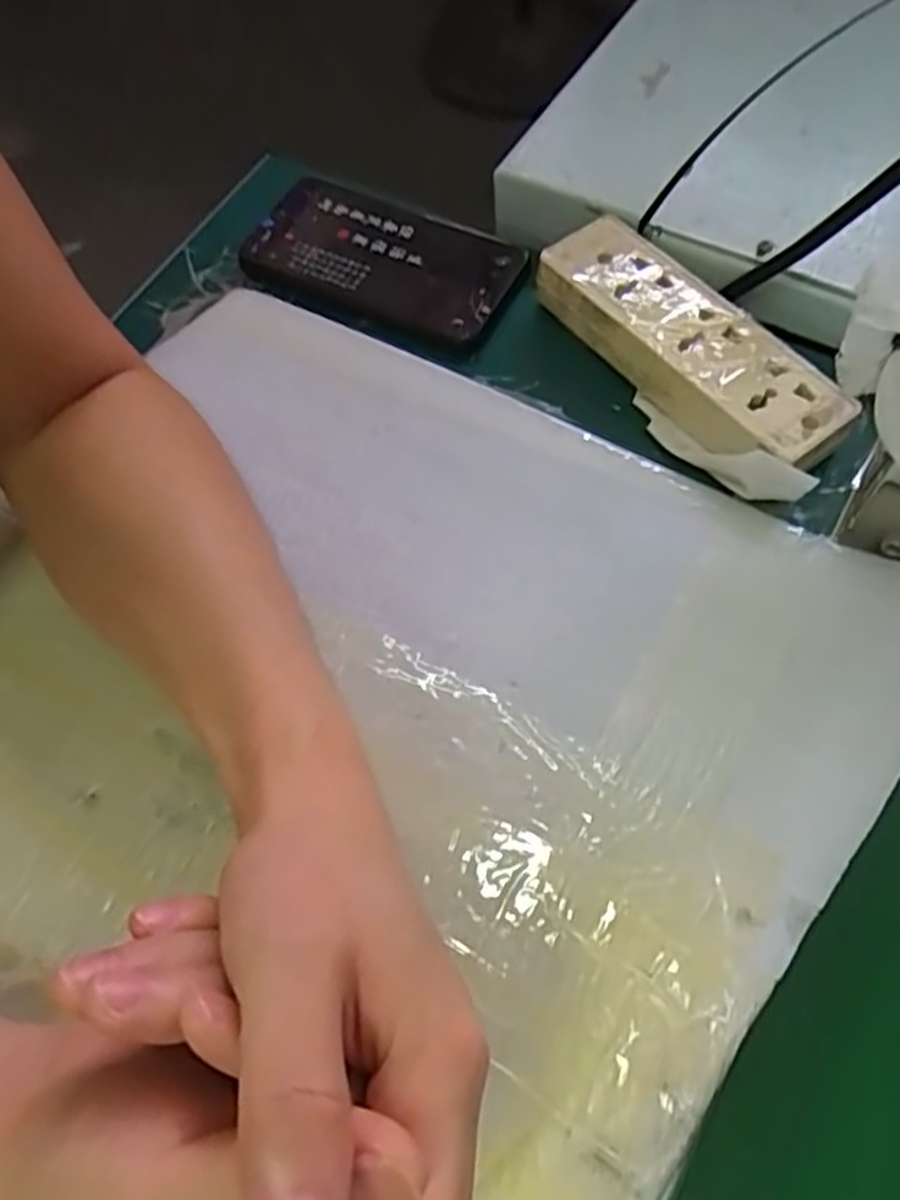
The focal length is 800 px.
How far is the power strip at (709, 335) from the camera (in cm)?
39.3
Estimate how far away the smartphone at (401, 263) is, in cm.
45.4
